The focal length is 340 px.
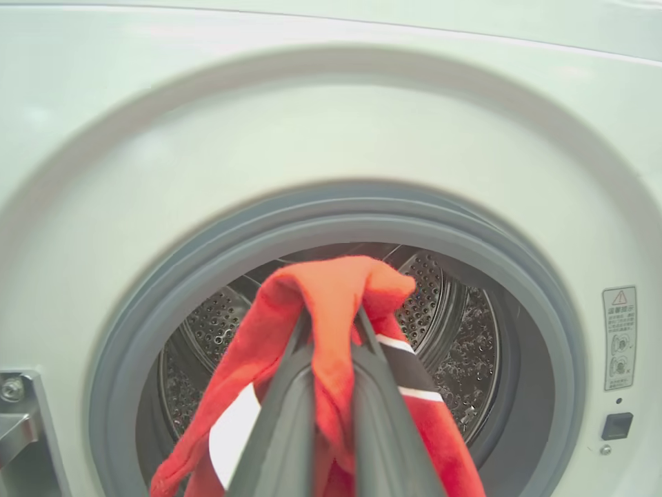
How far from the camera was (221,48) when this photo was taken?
0.13 meters

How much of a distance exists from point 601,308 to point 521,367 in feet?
0.19

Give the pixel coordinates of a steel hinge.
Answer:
[10, 428]

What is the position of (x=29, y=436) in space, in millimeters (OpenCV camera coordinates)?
(-136, 85, 146)

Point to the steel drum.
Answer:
[466, 345]

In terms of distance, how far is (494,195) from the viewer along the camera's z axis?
0.16 m

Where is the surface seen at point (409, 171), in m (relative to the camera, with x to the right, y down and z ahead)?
(0.036, -0.035, 0.155)

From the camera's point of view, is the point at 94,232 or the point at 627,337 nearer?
the point at 94,232

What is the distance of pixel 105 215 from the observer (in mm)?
138

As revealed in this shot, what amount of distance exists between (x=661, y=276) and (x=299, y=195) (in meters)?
0.21

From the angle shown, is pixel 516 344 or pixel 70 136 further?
pixel 516 344

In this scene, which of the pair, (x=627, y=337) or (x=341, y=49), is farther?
(x=627, y=337)

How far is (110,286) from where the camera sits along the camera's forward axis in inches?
5.62

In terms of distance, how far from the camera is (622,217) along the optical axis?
0.18m

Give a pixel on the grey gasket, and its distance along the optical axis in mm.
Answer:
[121, 331], 145 mm

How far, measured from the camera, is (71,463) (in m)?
0.16

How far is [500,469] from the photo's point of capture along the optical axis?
0.23m

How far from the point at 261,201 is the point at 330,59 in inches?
2.61

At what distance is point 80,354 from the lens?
14.7cm

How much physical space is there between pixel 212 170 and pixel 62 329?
0.10 meters
